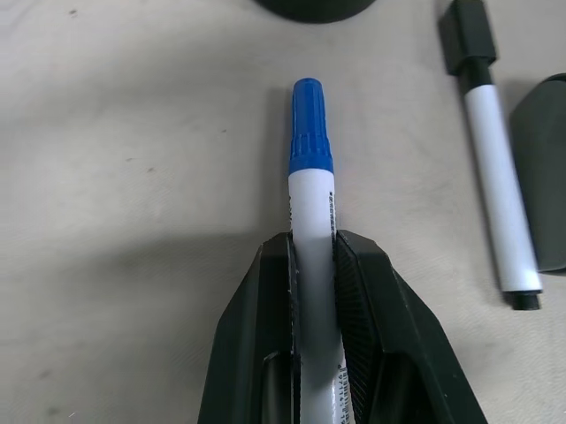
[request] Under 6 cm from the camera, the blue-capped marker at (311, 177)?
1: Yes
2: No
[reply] 2
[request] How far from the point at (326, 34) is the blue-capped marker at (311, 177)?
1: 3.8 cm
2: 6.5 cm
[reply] 2
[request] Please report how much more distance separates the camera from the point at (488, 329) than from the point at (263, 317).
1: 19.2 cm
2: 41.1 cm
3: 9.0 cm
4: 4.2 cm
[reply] 4
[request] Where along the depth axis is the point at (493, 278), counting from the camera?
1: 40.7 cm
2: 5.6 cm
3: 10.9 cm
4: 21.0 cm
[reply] 3
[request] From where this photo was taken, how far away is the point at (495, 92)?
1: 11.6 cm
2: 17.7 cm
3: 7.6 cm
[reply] 1
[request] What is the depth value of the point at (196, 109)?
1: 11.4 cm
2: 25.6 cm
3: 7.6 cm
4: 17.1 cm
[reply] 1
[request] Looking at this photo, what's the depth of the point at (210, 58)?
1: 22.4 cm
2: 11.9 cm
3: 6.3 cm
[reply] 2
